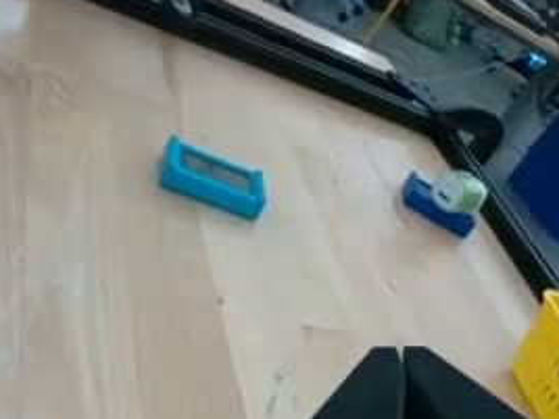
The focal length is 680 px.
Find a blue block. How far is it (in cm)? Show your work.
Location: (197, 174)
Edge pixels: (163, 159), (265, 201)
Size in pixels = sqrt((265 - 163)^2 + (201 - 159)^2) = 110 px
Physical size: about 6.4 cm
Depth = focal length * physical size / size in pixels = 680 * 6.4 / 110 = 39.6 cm
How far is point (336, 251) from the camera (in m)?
0.443
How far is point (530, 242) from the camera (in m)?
0.588
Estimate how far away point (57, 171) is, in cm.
35.1
